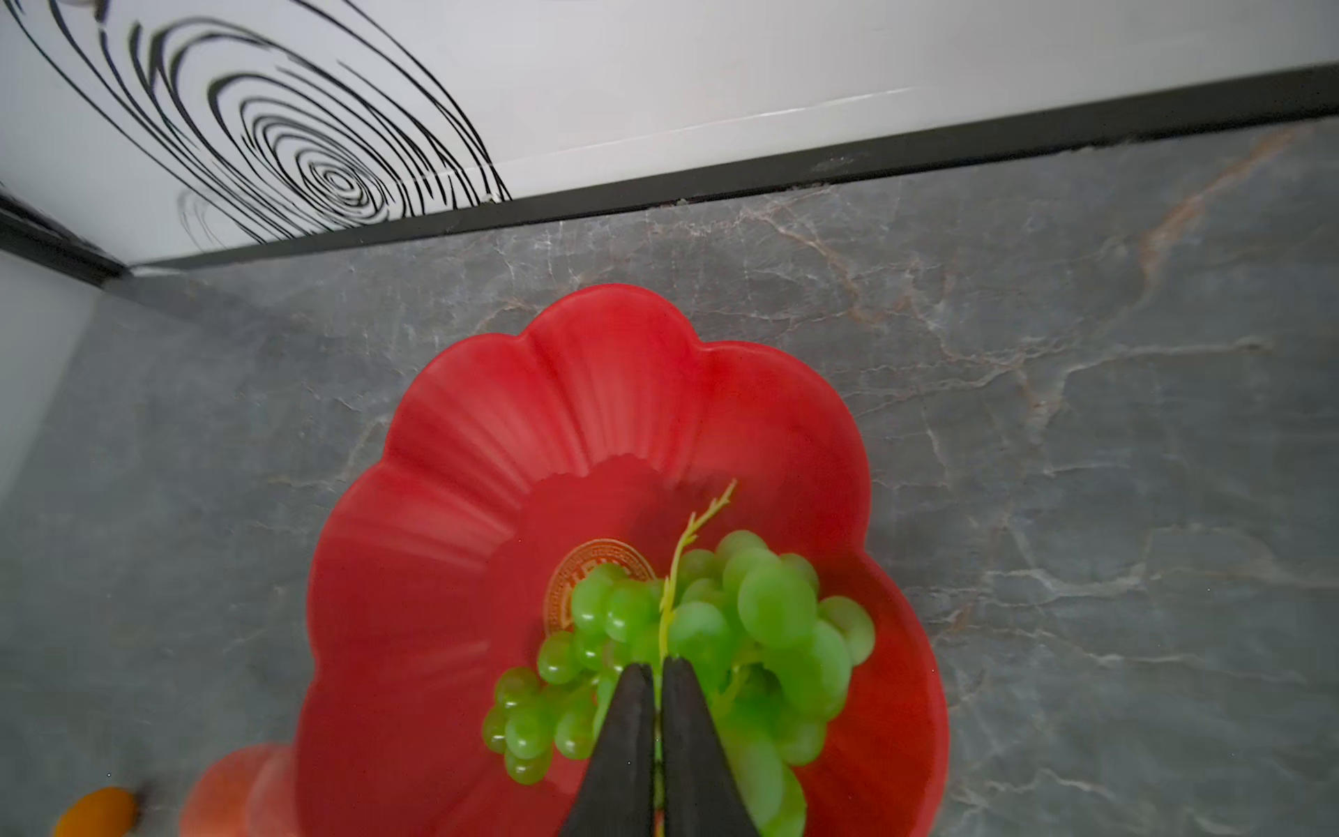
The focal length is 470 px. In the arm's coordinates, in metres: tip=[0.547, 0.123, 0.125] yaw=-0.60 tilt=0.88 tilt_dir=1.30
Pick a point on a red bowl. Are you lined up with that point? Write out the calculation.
Red bowl: pixel (579, 431)
Spot straight below the gripper: (649, 684)
Offset right in the image ≈ -0.078 m
Offset up in the image ≈ 0.092 m
Image right, in the arm's axes = (cos(yaw), sin(yaw)) = (cos(-0.60), sin(-0.60)) = (0.825, -0.565)
Image up, in the arm's axes = (-sin(yaw), cos(yaw)) = (0.565, 0.825)
Move = offset right × image right + offset up × image up = -0.078 × (0.825, -0.565) + 0.092 × (0.565, 0.825) = (-0.012, 0.120) m
New position = tip + move = (0.547, 0.123) + (-0.012, 0.120) = (0.535, 0.243) m
Length of the move = √((-0.012)² + 0.120²) = 0.121 m
Lined up (within 0.02 m)? 0.121 ≥ 0.02, so no
